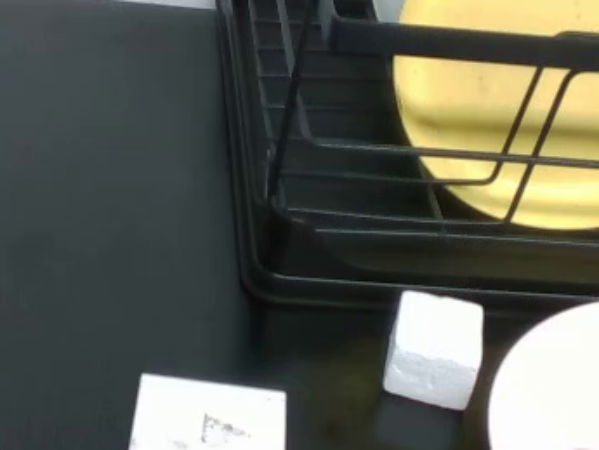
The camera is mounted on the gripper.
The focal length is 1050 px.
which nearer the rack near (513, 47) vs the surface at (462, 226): The rack near (513, 47)
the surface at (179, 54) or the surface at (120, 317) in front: The surface at (120, 317)
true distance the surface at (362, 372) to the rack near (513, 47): 14.2 centimeters
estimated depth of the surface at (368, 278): 47.0 centimeters
